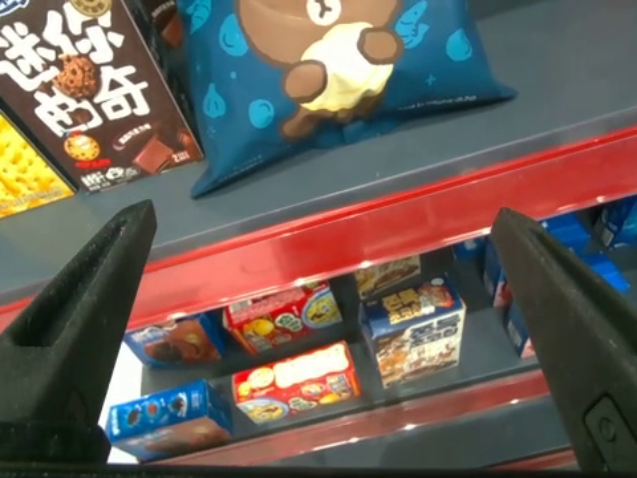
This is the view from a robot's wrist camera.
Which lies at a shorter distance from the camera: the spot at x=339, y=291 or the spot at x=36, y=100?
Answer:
spot at x=36, y=100
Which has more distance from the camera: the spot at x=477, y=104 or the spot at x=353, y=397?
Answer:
spot at x=353, y=397
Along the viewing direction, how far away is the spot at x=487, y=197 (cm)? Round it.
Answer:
25
